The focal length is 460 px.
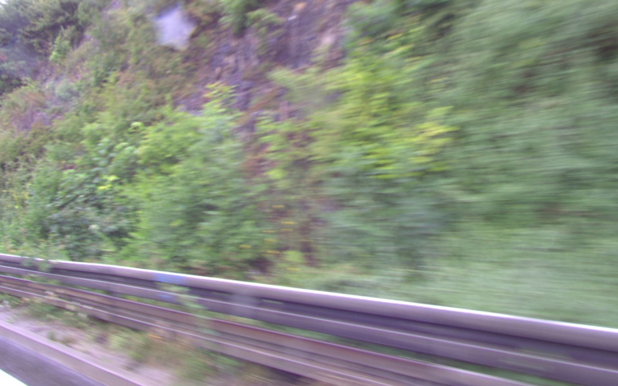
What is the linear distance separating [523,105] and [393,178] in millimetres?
1685

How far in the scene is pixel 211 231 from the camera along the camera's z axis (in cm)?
682

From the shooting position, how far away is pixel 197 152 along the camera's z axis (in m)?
8.52

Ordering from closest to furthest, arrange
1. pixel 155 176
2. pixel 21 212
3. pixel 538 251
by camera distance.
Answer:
1. pixel 538 251
2. pixel 155 176
3. pixel 21 212

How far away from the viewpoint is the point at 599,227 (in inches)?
175

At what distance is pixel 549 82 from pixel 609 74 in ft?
1.85

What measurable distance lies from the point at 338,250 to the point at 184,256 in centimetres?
260

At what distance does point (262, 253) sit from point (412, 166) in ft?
8.71

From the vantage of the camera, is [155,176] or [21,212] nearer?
[155,176]

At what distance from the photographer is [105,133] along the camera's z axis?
11786 mm

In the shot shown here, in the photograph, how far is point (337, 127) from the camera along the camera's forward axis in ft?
24.4

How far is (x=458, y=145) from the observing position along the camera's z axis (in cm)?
587

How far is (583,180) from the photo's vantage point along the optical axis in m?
4.78

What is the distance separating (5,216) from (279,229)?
41.8 ft

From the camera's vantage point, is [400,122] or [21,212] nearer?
[400,122]

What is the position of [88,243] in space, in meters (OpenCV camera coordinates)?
(-4.95, 1.11, 9.94)

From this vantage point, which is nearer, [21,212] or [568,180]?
[568,180]

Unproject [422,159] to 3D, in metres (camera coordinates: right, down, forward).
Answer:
(1.44, -0.41, 5.89)

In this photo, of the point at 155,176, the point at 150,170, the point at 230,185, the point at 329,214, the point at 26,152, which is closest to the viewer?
the point at 329,214

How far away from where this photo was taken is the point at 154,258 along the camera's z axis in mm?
7046

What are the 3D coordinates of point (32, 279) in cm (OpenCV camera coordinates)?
(-462, 140, 729)

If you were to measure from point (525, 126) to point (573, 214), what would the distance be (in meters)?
1.22

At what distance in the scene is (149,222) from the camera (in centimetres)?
782
